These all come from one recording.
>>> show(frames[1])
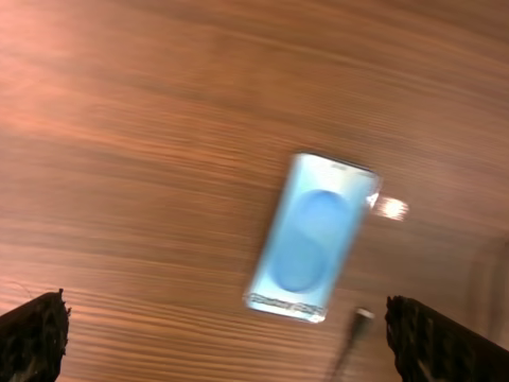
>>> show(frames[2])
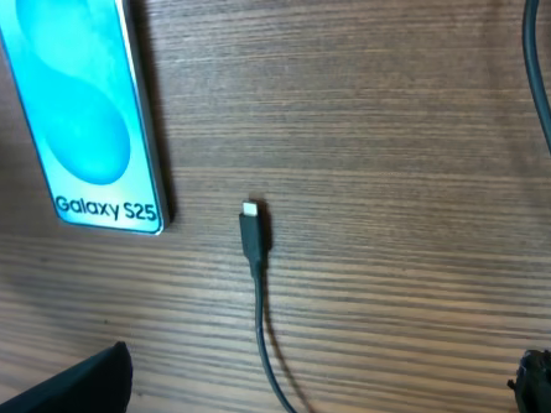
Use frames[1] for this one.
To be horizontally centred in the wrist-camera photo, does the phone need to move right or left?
left
